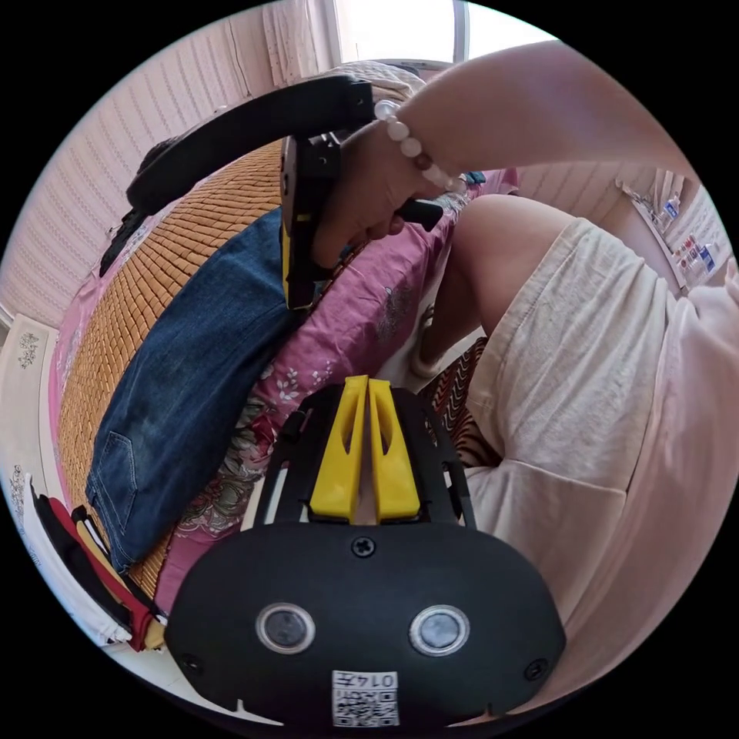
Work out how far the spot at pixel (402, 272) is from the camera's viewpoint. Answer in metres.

0.319 m.

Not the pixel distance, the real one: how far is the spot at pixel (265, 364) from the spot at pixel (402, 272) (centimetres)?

24.5 cm.

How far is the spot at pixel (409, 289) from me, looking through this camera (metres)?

0.343 m.

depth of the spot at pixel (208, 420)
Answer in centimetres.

21.3 cm.

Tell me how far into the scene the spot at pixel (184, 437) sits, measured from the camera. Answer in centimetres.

20.2 cm.

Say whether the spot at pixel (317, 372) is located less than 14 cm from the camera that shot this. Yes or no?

No.

